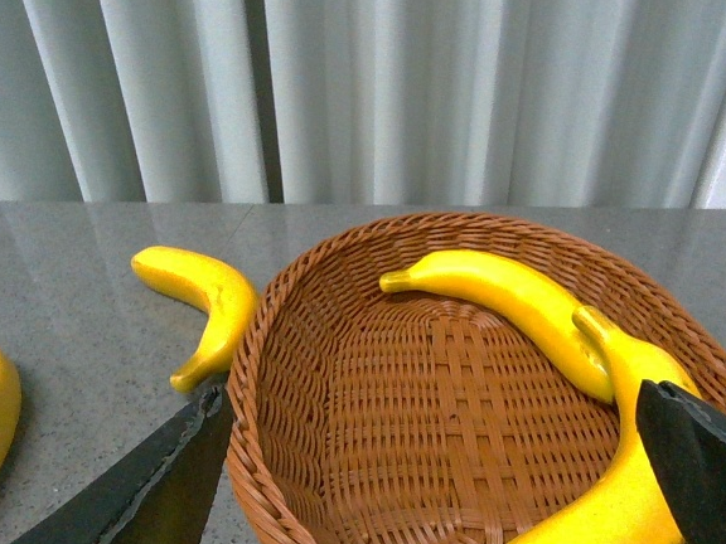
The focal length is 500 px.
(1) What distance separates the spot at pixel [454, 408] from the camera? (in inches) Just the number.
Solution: 11.6
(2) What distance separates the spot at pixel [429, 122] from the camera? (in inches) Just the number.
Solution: 24.2
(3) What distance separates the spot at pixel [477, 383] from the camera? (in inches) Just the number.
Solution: 12.3
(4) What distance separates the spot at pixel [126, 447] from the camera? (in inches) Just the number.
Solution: 11.3
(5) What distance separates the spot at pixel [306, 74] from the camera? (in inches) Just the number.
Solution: 22.5
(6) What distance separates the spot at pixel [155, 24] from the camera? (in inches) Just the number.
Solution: 22.1
